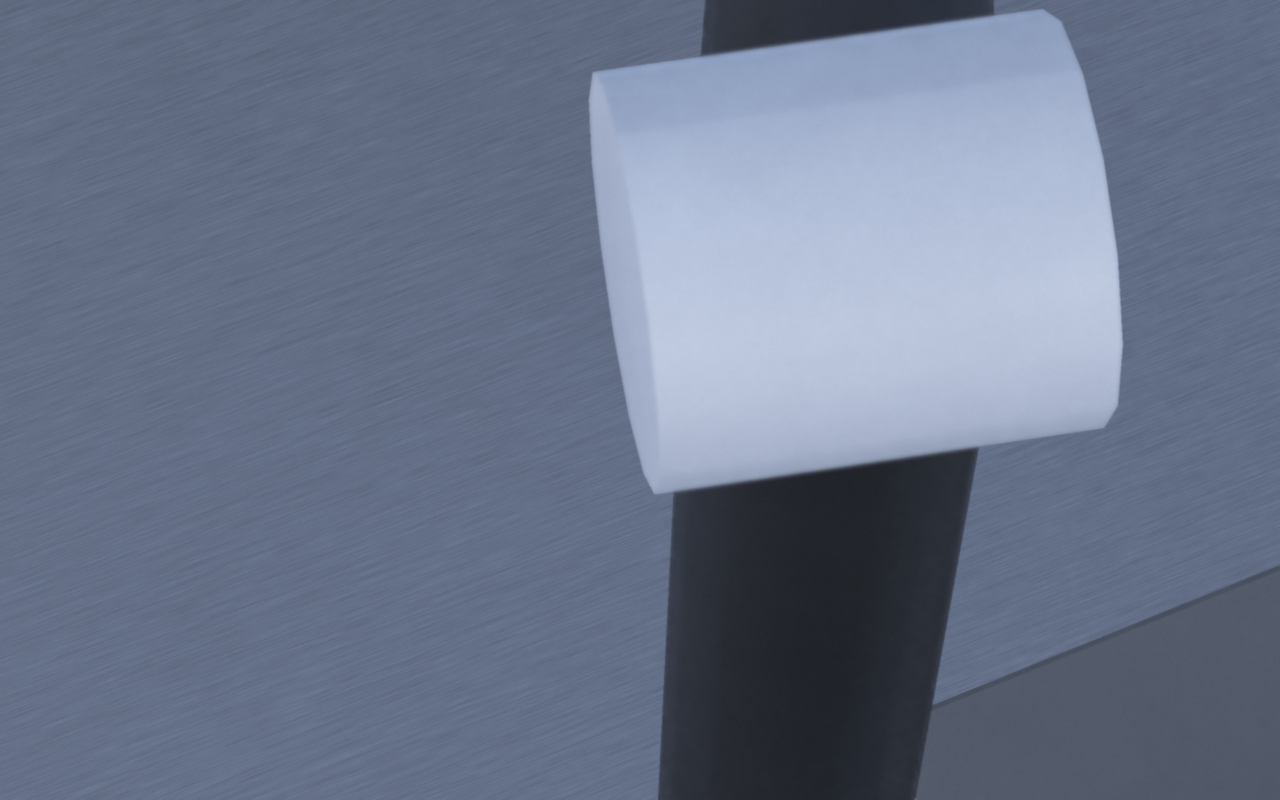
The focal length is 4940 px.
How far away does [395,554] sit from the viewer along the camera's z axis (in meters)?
2.115

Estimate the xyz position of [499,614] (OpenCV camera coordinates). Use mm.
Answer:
(-60, 91, 2102)

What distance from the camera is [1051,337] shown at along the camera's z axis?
0.649 metres

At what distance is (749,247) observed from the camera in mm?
641

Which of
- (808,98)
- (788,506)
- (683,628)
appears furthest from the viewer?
(683,628)

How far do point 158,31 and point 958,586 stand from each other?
0.447 meters

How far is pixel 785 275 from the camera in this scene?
641 mm

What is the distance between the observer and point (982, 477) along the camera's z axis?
7.003 feet

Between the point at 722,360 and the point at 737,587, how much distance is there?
9.2 centimetres

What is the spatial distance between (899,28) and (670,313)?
7.1cm

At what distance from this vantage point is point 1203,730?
1.118 meters

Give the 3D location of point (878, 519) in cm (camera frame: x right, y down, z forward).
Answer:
(3.4, 1.7, 69.9)

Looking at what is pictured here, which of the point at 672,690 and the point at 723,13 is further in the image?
the point at 672,690

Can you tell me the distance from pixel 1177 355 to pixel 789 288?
1.537m

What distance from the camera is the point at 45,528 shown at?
6.950 ft

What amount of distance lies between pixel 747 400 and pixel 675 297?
0.018 m

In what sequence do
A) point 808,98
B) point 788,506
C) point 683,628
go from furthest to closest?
point 683,628, point 788,506, point 808,98

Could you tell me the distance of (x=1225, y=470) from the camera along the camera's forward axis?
84.15 inches

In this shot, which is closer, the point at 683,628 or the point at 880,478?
the point at 880,478

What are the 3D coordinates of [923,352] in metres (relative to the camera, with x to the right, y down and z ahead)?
(0.037, -0.006, 0.647)

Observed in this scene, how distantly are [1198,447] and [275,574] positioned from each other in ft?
1.321

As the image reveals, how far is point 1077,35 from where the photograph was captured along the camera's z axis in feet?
7.335

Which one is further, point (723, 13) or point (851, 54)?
point (723, 13)
